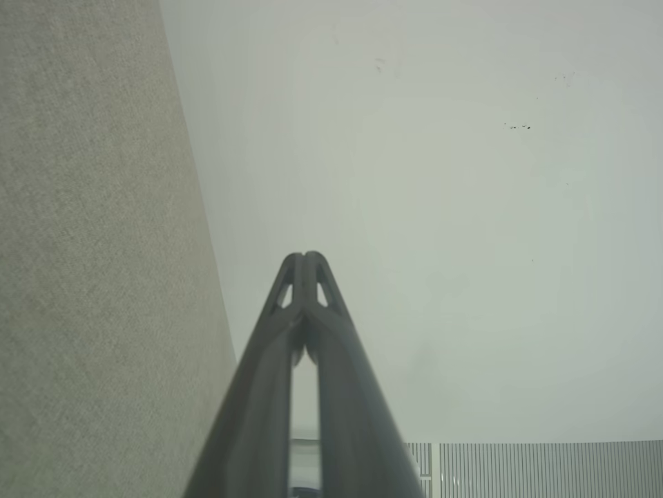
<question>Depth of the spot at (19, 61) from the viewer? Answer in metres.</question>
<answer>0.132</answer>
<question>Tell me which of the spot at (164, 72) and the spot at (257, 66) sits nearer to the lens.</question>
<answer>spot at (164, 72)</answer>
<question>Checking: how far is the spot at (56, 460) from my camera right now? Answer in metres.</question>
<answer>0.162</answer>
